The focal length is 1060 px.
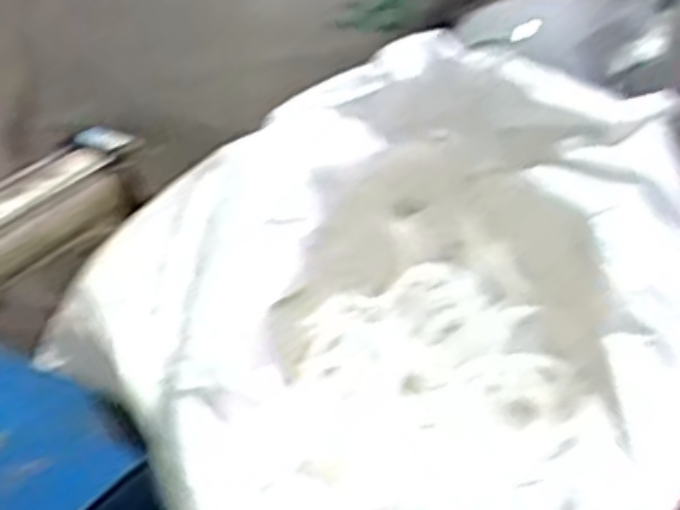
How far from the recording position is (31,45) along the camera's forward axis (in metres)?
0.99

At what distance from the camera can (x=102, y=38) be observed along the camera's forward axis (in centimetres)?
95.7

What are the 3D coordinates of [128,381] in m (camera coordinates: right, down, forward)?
(-0.125, 0.075, 0.617)

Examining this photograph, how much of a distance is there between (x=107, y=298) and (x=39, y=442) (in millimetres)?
99

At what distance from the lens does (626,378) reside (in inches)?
24.40

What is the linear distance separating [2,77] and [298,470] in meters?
0.57

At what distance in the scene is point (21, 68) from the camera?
3.309 ft

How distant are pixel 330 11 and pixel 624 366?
1.554 ft

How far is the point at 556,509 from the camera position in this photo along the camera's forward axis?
23.47 inches

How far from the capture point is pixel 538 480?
1.988 ft

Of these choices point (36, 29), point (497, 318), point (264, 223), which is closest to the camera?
point (264, 223)

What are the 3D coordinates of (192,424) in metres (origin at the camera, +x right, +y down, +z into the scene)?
(-0.079, 0.091, 0.562)

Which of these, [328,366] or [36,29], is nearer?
[328,366]

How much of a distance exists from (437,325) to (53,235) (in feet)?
0.96

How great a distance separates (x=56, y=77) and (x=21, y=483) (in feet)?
1.65

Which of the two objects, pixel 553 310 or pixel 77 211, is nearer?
pixel 553 310

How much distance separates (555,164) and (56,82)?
51.1cm

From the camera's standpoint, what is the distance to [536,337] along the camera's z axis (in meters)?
0.72

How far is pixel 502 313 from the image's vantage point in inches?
29.02

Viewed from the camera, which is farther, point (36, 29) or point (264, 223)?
point (36, 29)

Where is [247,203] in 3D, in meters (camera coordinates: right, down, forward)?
(-0.057, -0.032, 0.655)

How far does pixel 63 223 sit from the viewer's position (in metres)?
0.79

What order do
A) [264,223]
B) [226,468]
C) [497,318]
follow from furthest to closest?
[497,318], [264,223], [226,468]
